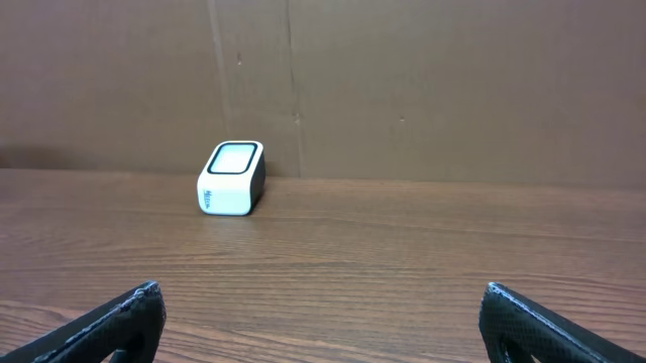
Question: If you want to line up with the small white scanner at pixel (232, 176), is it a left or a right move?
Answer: left

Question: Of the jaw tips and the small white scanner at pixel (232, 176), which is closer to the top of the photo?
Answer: the small white scanner at pixel (232, 176)

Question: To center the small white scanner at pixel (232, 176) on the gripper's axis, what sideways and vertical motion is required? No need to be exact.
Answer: 14 cm left, then 14 cm down

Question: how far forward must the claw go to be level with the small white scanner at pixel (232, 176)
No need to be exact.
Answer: 40 cm

